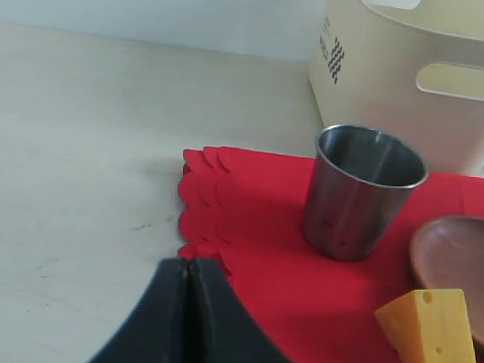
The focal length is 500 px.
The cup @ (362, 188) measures 65 mm across.
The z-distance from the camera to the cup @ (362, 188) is 317 mm.
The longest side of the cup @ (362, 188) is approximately 97 mm.
